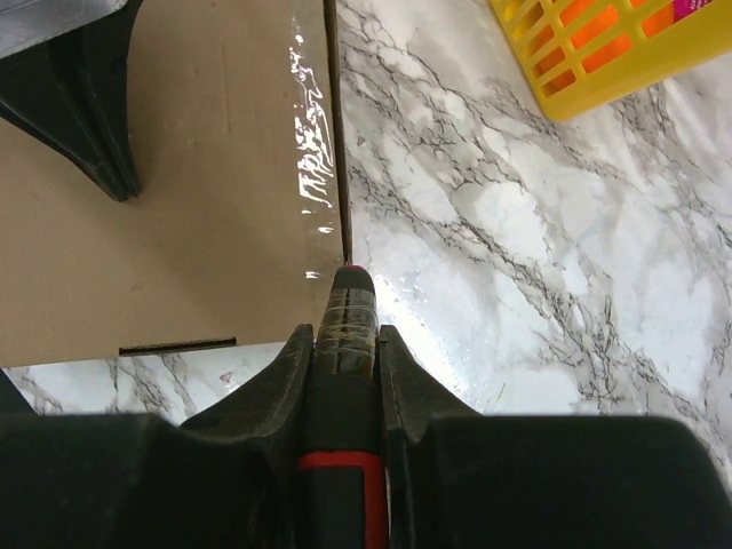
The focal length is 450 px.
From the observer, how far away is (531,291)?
1.062ft

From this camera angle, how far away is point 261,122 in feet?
0.787

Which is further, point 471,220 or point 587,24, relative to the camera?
point 471,220

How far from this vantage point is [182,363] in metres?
0.295

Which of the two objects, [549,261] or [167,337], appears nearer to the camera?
[167,337]

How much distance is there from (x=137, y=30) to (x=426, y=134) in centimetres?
18.3

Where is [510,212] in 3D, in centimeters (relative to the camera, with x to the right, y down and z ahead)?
(10.2, -4.6, 32.2)

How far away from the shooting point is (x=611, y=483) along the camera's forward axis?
0.038m

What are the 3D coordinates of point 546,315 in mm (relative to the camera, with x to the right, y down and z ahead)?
(128, 28, 325)

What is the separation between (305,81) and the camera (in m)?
0.243

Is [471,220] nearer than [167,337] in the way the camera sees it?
No

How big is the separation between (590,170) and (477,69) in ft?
0.366

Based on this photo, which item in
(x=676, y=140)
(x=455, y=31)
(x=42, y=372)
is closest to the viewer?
(x=42, y=372)

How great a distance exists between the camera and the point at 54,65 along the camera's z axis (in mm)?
144

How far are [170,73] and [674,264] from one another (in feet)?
1.199

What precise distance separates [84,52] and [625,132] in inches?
13.49

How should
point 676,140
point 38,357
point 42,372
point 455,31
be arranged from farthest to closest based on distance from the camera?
1. point 676,140
2. point 455,31
3. point 42,372
4. point 38,357

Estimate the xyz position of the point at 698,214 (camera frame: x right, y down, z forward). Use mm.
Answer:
(252, -48, 340)

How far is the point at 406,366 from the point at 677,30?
0.193 metres

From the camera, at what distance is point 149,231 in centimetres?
23.3

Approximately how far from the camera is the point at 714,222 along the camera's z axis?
34.2 cm

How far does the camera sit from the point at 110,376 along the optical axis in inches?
11.39

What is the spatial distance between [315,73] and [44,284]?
17.9cm
